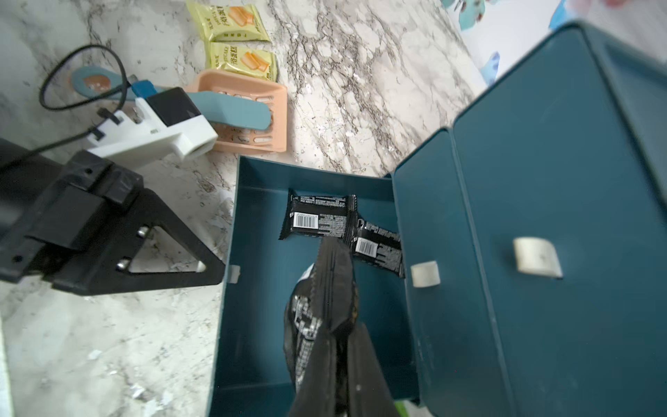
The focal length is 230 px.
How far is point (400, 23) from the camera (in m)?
0.441
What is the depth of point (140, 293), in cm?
20.0
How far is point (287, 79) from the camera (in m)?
0.317
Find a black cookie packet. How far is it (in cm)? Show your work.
Location: (316, 214)
Edges: (285, 214), (355, 220)
Apparent span = sqrt((355 - 285)**2 + (220 - 214)**2) = 70 px
Real span ~ 7.9 cm
Distance from the camera = focal length * real span / apparent span = 230 * 7.9 / 70 = 26.0 cm
